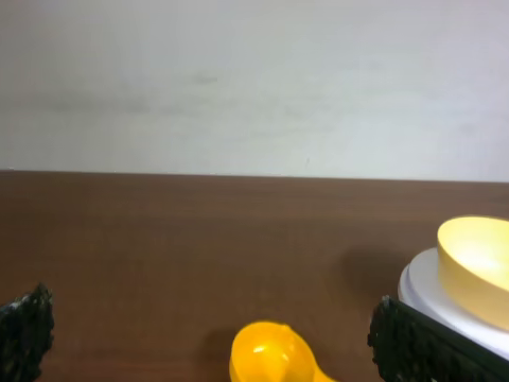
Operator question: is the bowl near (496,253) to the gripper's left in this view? no
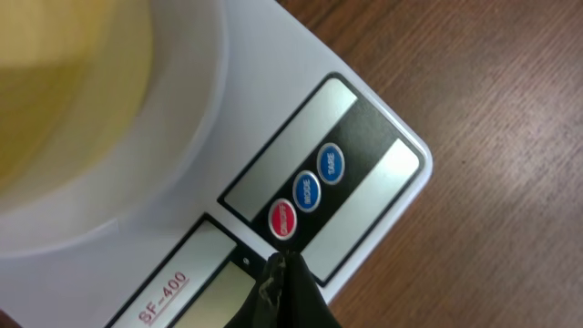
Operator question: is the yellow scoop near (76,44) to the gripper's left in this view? yes
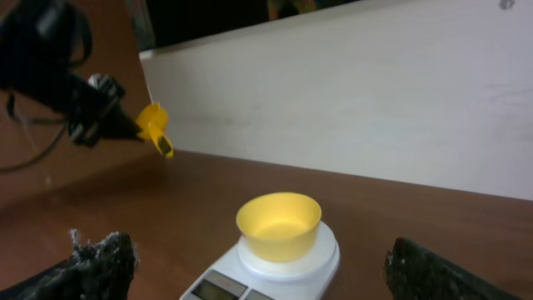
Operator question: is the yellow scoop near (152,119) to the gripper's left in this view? yes
